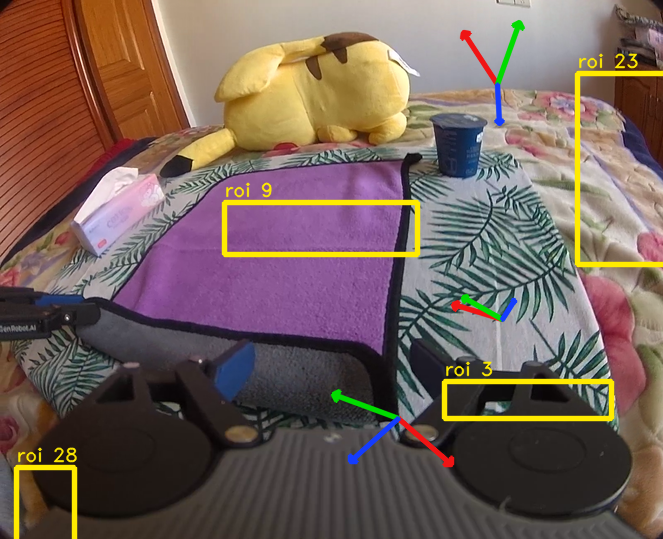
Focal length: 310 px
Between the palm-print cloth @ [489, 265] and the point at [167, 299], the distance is 271 mm.
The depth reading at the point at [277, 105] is 500 mm.
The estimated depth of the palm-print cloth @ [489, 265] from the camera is 215 mm.
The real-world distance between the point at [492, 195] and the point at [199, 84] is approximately 1872 mm.
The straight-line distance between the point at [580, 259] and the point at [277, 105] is 527 mm.
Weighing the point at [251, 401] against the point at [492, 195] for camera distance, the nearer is the point at [251, 401].
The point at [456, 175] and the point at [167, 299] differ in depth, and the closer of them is the point at [167, 299].
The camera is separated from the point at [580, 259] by 225 mm.
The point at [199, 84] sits 1487 mm from the camera.
